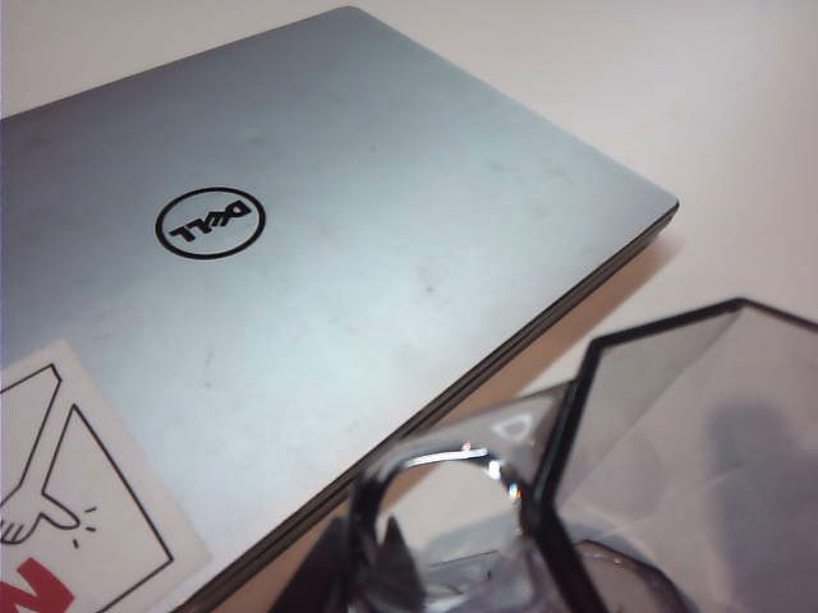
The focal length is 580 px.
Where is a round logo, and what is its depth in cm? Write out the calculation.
Location: (211, 222)
Edges: (156, 222), (265, 222)
Apparent size = 265 - 156 = 109 px
Actual size: about 4.0 cm
Distance = focal length * actual size / apparent size = 580 * 4.0 / 109 = 21.3 cm
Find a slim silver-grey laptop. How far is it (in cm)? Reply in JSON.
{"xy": [288, 235], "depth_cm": 22.3}
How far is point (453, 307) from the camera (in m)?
0.207
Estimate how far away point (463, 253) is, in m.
0.224
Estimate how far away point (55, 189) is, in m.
0.230
